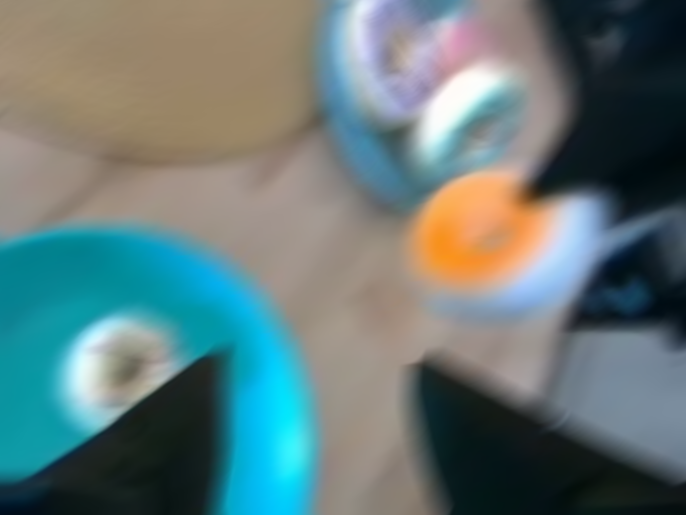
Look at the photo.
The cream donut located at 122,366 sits 12cm from the gripper's fingertips.
